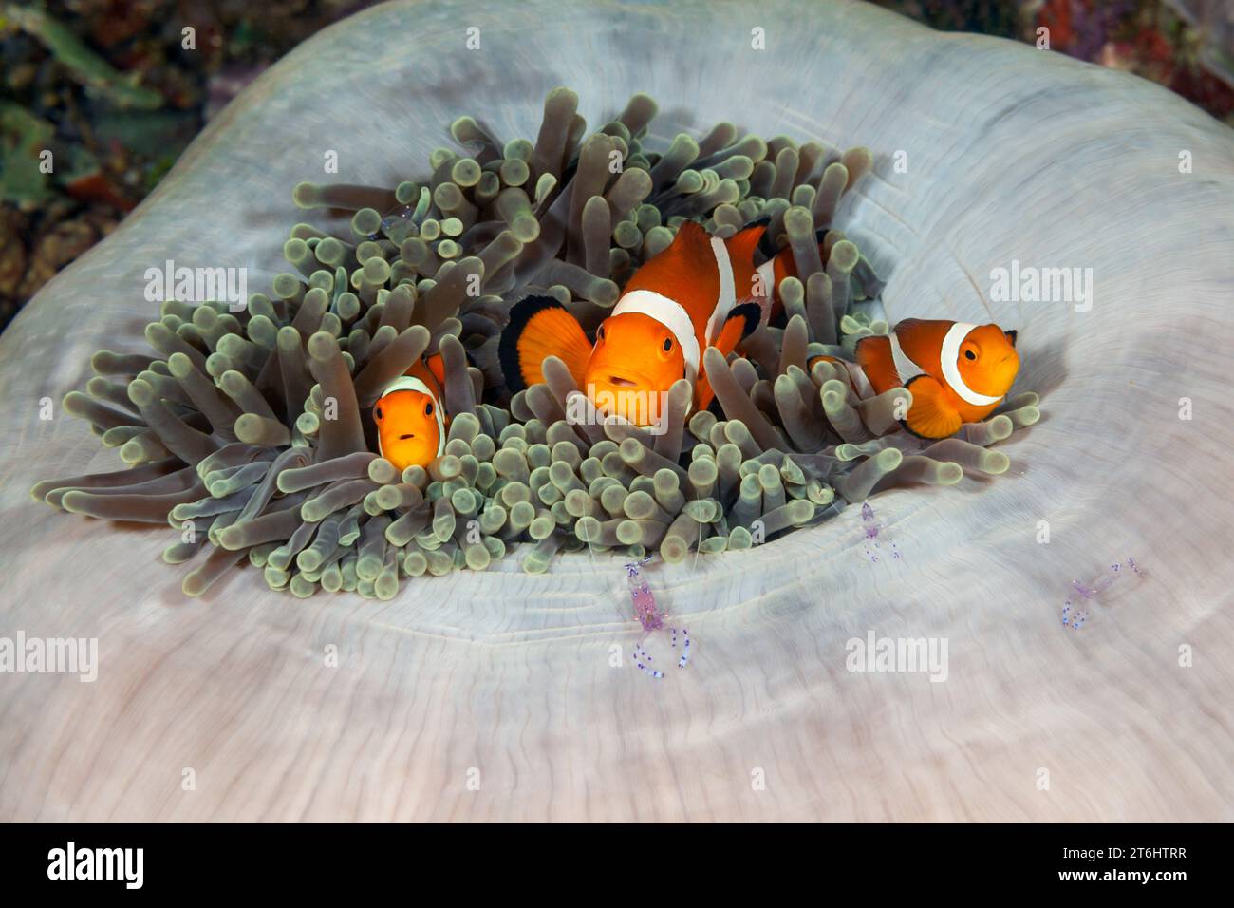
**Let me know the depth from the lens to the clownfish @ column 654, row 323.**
245 millimeters

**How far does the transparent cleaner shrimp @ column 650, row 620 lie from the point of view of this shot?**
216 millimeters

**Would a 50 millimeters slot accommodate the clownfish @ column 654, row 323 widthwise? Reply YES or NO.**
YES

